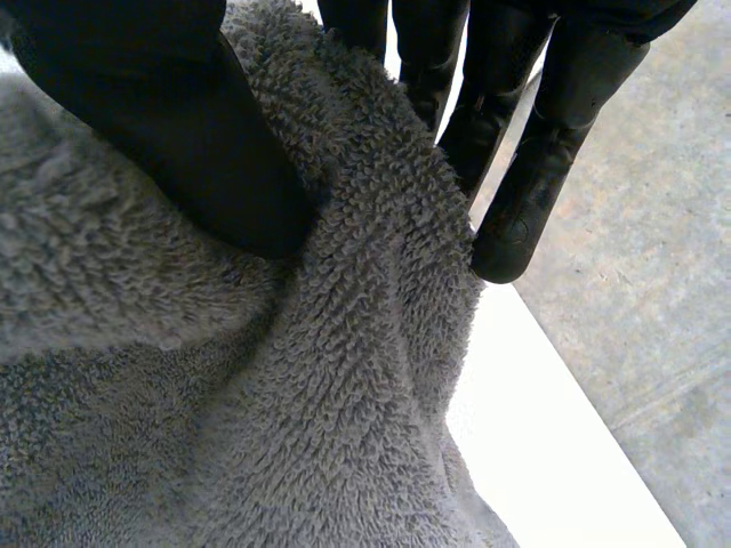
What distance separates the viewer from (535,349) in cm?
63.4

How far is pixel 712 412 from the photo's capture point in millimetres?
522

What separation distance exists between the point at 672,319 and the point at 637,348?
0.06 m

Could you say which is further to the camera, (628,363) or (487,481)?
(628,363)

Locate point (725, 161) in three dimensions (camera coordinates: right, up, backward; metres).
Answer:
(0.470, 0.140, -0.575)

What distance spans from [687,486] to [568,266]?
1.061ft

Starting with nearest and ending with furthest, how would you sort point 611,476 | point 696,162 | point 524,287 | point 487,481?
point 487,481, point 611,476, point 696,162, point 524,287

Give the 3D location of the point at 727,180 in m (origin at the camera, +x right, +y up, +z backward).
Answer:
(0.466, 0.114, -0.569)

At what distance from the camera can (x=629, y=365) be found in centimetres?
60.2

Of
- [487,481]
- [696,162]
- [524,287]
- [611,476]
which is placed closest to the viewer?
[487,481]

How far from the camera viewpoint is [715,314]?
0.54 meters

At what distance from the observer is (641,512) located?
1.628ft

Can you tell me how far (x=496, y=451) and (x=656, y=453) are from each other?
11.42 inches

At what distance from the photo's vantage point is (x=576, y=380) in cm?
65.0

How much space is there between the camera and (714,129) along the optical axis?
59.4 cm

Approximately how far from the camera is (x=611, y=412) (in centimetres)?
60.4

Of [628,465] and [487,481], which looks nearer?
[487,481]

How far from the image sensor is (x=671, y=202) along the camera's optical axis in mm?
614

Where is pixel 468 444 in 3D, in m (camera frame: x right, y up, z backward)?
(0.094, -0.153, -0.393)

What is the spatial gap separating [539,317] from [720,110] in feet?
1.22

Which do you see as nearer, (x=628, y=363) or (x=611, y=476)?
(x=611, y=476)

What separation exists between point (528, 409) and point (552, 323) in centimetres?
24.0

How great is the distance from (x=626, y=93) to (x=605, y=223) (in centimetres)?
21.6
